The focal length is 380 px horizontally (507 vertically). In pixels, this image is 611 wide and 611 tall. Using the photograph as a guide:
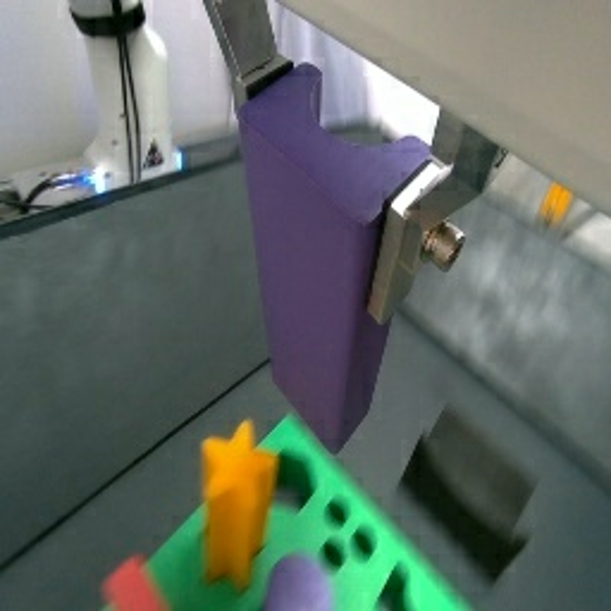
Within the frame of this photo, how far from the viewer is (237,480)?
0.841 ft

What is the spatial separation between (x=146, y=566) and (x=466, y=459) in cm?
37.6

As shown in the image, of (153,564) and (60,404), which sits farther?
(60,404)

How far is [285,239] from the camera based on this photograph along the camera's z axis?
0.144 m

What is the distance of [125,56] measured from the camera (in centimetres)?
50.3

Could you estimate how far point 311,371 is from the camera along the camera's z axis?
7.31 inches

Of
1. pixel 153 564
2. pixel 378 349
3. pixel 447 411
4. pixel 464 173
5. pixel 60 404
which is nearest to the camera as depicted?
pixel 464 173

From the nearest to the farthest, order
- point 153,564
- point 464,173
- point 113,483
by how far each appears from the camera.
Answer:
point 464,173
point 153,564
point 113,483

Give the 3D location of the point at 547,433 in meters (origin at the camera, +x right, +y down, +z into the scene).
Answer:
(0.360, 0.135, 0.533)

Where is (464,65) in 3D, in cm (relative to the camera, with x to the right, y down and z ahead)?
(2.8, -3.1, 6.3)

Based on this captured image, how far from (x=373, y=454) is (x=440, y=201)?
406 mm

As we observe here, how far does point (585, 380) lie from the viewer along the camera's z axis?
527 mm

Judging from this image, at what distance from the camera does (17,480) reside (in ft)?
1.122

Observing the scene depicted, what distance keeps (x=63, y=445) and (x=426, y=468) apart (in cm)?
37.8

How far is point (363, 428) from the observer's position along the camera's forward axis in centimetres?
49.0

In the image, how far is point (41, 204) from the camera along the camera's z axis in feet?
2.011

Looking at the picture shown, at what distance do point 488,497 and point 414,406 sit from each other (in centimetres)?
12.2

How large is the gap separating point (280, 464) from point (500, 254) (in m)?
0.442

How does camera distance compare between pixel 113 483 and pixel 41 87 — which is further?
pixel 41 87

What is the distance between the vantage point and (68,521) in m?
0.365

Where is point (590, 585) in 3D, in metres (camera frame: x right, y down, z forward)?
(0.325, 0.231, 0.413)

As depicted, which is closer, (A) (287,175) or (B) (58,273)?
(A) (287,175)

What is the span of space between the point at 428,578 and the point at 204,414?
281 mm
